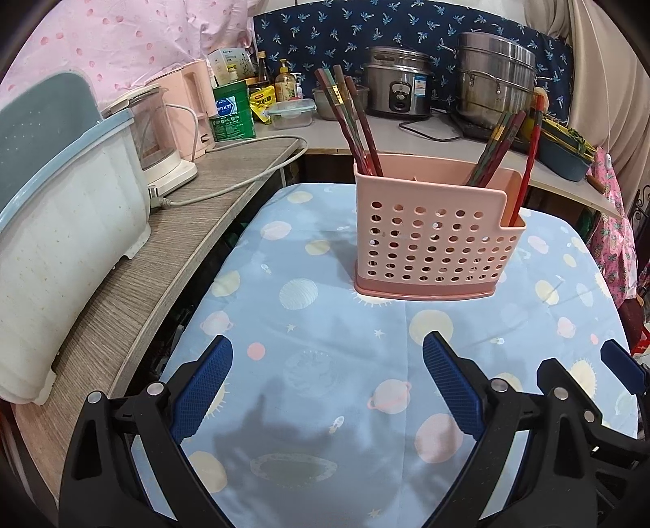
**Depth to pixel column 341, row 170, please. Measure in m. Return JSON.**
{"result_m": 0.580}

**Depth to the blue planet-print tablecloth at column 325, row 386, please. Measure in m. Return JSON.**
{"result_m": 0.215}

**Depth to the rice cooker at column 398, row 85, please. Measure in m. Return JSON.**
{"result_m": 0.613}

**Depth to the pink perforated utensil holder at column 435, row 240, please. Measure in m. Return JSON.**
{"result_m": 0.218}

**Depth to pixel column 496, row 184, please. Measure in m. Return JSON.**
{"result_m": 0.221}

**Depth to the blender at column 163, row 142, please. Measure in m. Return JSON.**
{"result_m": 0.406}

